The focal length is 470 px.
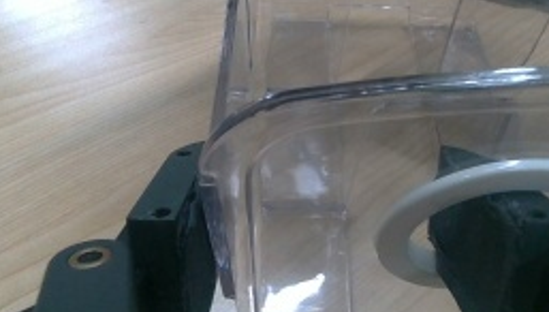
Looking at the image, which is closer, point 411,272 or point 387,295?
point 411,272

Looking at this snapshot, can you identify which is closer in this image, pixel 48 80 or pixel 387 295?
pixel 387 295

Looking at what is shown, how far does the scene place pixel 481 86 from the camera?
0.255 ft

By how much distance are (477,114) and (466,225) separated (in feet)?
0.075

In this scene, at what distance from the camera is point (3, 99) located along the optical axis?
10.54 inches

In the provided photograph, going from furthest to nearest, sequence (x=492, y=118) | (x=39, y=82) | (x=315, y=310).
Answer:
(x=39, y=82) → (x=315, y=310) → (x=492, y=118)

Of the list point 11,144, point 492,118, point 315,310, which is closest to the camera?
point 492,118

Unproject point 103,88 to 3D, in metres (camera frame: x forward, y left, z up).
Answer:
(0.275, 0.098, 0.038)

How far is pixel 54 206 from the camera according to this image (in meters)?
0.222

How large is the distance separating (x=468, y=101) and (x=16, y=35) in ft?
1.005

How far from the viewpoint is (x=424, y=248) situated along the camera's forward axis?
10.1cm

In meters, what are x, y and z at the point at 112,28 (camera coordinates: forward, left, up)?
(0.311, 0.104, 0.082)

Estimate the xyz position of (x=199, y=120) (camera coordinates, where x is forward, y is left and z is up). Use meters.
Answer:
(0.259, 0.041, 0.019)

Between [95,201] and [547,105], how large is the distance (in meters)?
0.199

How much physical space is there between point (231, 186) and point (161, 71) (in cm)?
21.3

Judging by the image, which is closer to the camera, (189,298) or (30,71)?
(189,298)

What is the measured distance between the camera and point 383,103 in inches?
3.15

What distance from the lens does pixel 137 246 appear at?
0.079m

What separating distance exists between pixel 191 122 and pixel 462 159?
191 millimetres

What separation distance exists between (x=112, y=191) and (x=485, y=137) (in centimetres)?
18.7

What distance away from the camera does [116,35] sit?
1.007 ft

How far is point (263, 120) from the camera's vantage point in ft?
0.269

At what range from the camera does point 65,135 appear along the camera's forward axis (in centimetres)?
25.1
